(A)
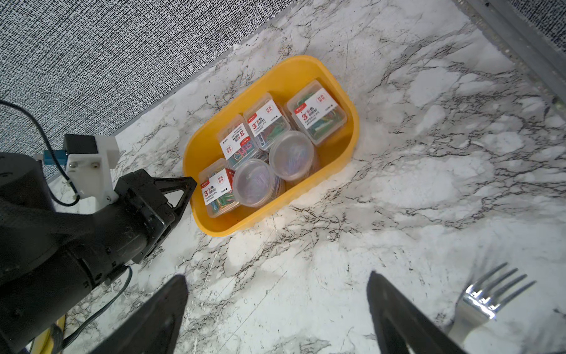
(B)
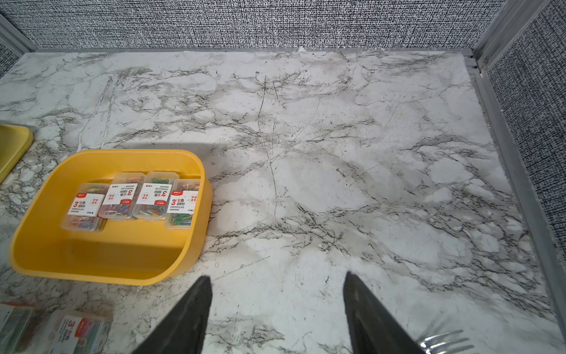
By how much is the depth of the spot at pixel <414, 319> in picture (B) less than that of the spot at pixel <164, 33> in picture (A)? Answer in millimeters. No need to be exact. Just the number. 140
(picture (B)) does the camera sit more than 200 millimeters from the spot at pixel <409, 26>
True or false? True.
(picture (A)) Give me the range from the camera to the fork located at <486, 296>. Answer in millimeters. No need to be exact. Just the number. 212
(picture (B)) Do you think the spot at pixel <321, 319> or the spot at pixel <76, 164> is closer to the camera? spot at pixel <321, 319>
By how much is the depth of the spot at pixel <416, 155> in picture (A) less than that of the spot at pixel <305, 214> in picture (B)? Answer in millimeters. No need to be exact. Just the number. 58
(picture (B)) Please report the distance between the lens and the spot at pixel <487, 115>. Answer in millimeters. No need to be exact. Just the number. 373
